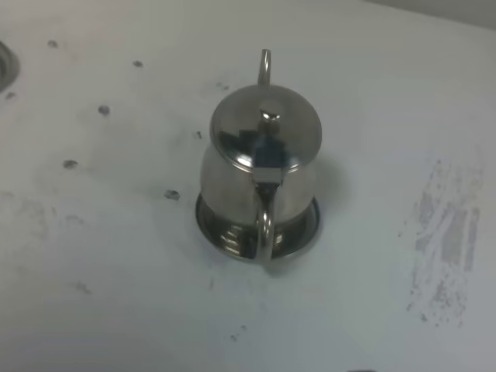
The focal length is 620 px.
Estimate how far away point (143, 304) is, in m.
0.421
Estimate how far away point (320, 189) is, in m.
0.492
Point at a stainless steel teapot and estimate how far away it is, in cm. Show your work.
Pixel: (265, 128)
Edges: (217, 214), (308, 104)
Apparent span = sqrt((308 - 217)^2 + (214 - 104)^2) = 143 px
Actual span ≈ 9.6 cm
Distance from the camera = focal length * actual span / apparent span = 620 * 9.6 / 143 = 41.6 cm
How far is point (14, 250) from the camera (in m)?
0.442
